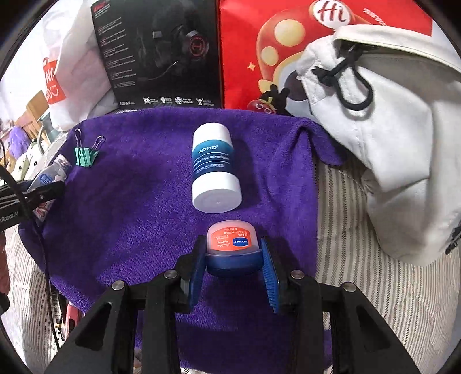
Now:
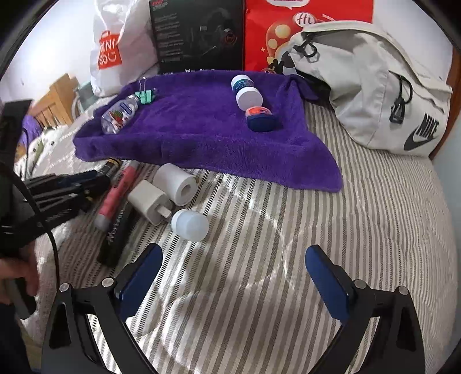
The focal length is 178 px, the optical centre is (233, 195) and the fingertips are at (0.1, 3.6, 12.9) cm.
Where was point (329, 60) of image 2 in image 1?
[387, 119]
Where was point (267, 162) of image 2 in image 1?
out of view
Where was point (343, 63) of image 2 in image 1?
[409, 127]
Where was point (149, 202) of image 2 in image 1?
out of view
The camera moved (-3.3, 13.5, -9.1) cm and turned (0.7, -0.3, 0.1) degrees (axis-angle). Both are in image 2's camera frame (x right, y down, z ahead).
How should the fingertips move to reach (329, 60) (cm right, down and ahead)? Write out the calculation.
In image 1: (387, 119)
Lens distortion: too large to triangulate
Estimated depth ≈ 15.6 cm
Right of the camera ≈ 12.5 cm
Down from the camera ≈ -17.7 cm
From the fingertips = (right, down, depth) − fingertips = (12.5, -17.7, 15.6) − (0.1, 3.6, 12.9) = (12.4, -21.3, 2.7) cm
Is that point where the fingertips would close? no
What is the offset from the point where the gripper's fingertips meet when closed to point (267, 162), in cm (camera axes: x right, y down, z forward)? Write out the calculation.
In image 1: out of view, so can't triangulate
Estimated depth ≈ 15.3 cm
Right of the camera ≈ 3.0 cm
Down from the camera ≈ -3.0 cm
From the fingertips = (right, down, depth) − fingertips = (3.0, -3.0, 15.3) − (0.1, 3.6, 12.9) = (2.9, -6.6, 2.4) cm
Is that point where the fingertips would close? no
